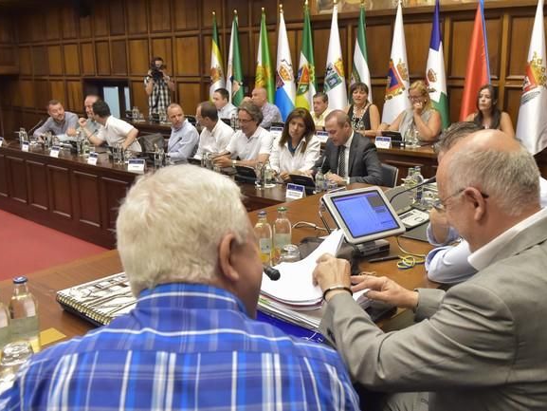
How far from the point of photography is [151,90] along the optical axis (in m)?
7.98

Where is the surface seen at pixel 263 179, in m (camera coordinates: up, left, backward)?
(0.17, 0.07, -3.55)

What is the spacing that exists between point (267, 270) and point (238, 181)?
2.41m

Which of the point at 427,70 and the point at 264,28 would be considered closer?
the point at 427,70

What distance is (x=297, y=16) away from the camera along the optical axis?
266 inches

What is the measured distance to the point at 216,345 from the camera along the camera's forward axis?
2.30 feet

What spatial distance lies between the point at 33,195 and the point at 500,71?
4921mm

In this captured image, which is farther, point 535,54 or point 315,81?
point 315,81

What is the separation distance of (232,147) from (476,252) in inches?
158

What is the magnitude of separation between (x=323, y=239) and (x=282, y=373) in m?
1.19

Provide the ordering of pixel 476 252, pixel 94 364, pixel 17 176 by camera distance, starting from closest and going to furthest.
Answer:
pixel 94 364 < pixel 476 252 < pixel 17 176

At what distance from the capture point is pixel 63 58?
10.0 m

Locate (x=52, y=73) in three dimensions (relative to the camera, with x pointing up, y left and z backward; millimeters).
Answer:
(2500, 4190, -10310)

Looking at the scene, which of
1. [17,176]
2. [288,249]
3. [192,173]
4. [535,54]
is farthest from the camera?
[17,176]

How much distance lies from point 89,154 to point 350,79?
312 centimetres

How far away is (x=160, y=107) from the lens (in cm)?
798

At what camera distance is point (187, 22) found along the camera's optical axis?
7978mm

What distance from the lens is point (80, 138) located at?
18.6ft

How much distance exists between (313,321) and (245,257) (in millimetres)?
539

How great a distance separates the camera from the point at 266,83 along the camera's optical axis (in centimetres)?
697

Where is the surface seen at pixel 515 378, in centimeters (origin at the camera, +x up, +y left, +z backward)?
(-32, -45, -100)

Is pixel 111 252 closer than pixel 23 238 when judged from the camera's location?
Yes

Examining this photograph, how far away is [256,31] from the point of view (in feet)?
24.0
